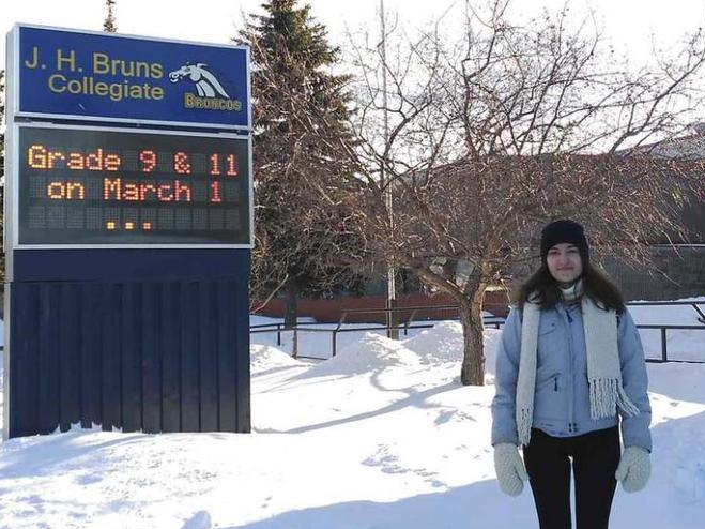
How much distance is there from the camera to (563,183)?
369 inches

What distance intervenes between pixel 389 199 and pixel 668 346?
1015cm

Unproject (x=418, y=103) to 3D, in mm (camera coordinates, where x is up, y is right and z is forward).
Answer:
(2116, 873, 9932)

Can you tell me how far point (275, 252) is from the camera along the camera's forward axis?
15.4 meters

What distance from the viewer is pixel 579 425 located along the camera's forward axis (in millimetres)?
3163

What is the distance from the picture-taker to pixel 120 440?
23.0ft

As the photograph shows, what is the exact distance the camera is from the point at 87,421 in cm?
759

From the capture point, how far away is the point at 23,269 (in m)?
7.41

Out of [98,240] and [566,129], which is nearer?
[98,240]

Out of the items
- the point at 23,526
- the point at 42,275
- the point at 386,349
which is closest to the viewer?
the point at 23,526

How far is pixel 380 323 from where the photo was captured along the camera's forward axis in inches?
1089

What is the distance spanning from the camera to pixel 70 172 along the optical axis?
24.4ft

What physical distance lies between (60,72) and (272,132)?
4.21 meters

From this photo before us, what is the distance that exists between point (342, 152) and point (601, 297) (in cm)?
720

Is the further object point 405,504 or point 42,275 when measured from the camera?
point 42,275

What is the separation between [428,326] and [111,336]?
14646 mm

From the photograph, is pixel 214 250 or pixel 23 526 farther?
pixel 214 250

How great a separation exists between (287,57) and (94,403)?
5616 millimetres

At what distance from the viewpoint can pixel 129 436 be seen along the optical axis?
7.27 meters

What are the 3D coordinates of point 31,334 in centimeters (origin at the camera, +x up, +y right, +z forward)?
(-69, -314, 746)

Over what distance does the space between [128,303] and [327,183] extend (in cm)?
346

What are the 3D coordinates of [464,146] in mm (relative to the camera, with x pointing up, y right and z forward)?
(1578, 1500, 10076)

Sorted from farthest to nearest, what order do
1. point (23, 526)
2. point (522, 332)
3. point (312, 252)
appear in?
1. point (312, 252)
2. point (23, 526)
3. point (522, 332)
